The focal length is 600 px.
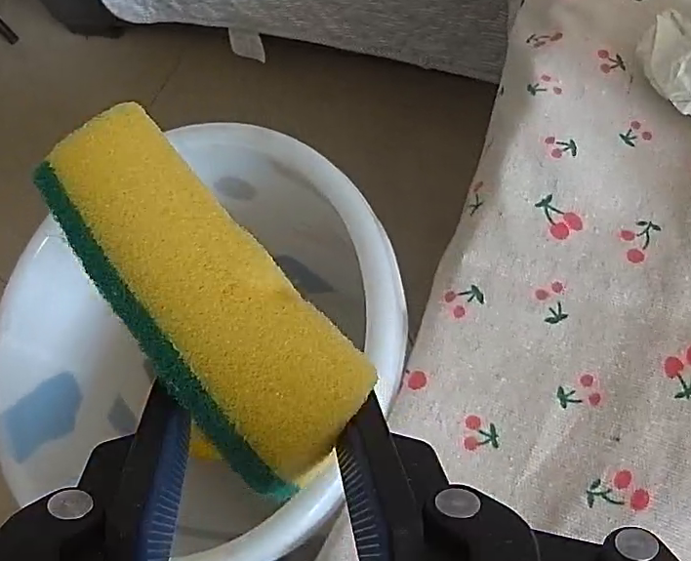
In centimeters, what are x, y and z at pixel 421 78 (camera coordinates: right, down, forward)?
(8.4, -21.1, 60.8)

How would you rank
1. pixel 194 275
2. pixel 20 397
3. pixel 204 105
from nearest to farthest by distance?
pixel 194 275
pixel 20 397
pixel 204 105

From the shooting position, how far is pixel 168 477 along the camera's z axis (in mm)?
88

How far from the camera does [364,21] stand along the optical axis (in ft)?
1.640

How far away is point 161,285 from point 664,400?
14.6 centimetres

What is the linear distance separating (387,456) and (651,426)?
11.0 cm

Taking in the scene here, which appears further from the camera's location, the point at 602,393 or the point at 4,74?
the point at 4,74

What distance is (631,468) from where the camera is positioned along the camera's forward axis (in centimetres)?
15.7

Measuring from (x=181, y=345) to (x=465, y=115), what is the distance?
1.736ft

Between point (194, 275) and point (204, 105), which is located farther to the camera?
point (204, 105)

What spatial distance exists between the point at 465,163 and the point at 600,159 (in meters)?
0.366

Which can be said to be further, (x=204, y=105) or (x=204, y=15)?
(x=204, y=105)

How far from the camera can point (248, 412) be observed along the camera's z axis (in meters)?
0.098

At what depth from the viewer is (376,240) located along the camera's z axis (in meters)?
0.205

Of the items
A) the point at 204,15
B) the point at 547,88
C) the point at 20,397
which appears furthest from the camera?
the point at 204,15

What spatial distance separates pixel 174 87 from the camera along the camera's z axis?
0.721 m

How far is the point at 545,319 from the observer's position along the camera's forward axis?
7.28 inches

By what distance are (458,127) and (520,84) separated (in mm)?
360

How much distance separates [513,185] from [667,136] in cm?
6.4

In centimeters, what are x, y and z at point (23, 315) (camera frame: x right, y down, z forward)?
(-15.0, 1.9, 25.4)

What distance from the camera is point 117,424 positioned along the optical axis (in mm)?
305

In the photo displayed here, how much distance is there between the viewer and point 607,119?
8.11 inches

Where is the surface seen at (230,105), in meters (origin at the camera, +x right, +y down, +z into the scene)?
(-0.132, -0.205, 0.677)
